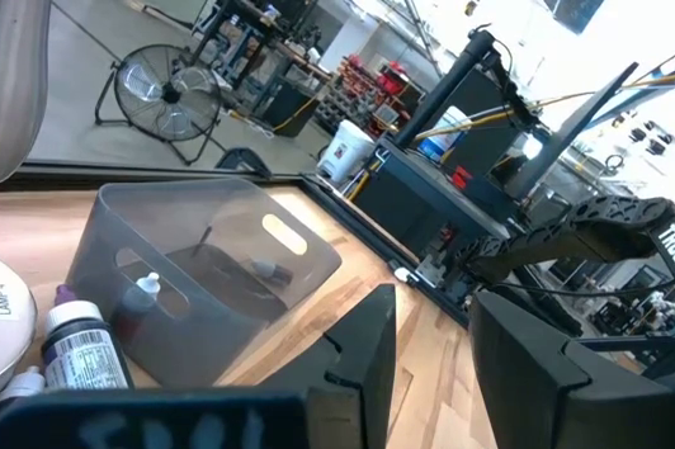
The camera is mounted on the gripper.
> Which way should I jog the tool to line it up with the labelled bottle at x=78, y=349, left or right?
Left.
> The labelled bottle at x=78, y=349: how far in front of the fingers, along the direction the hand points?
8.0 centimeters.
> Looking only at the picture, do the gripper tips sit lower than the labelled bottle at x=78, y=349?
No.
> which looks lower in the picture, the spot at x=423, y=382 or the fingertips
The spot at x=423, y=382.
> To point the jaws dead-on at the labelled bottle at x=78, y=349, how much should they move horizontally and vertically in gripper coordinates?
17.6 centimeters to the left / 7.3 centimeters down.
